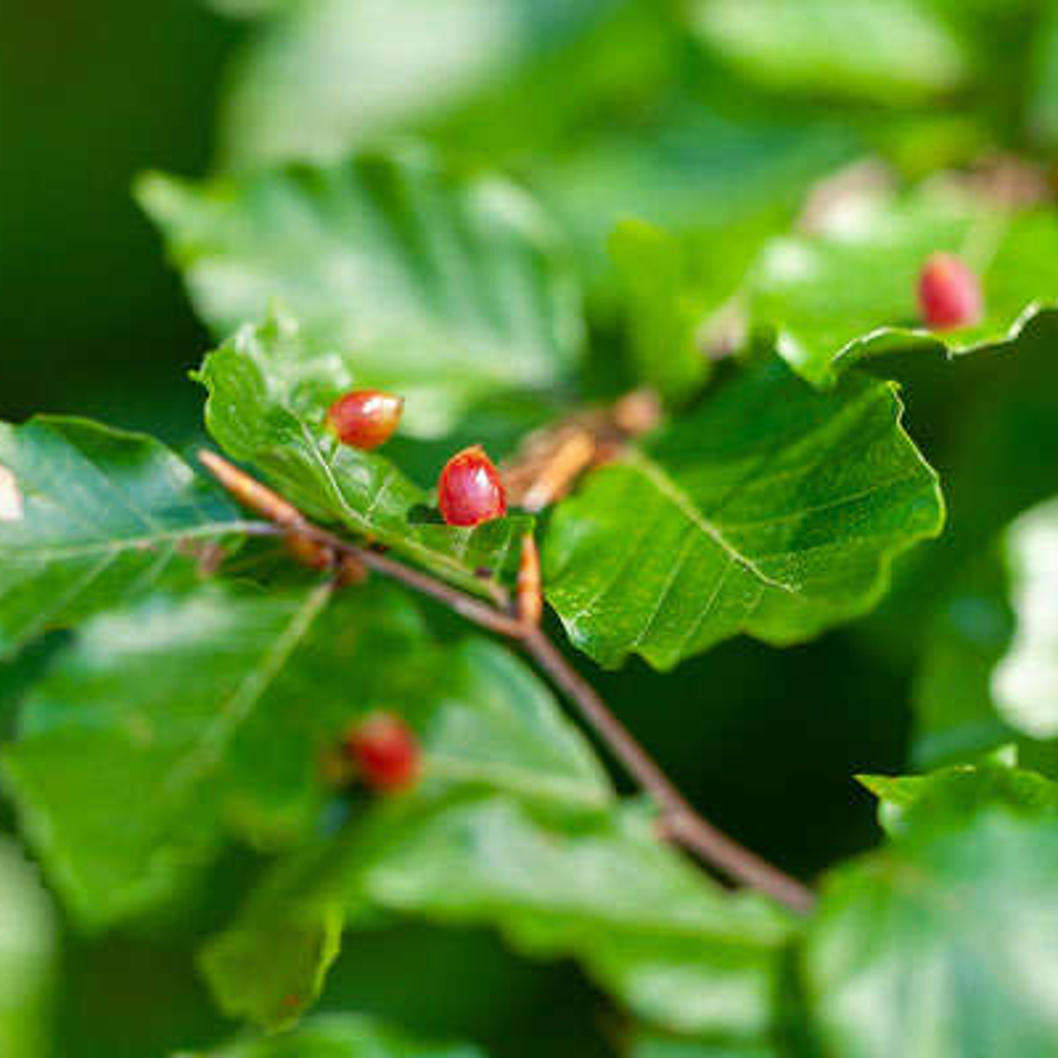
[INFO] the branch fork located at x=543, y=657 distance to camera: 10.9 inches
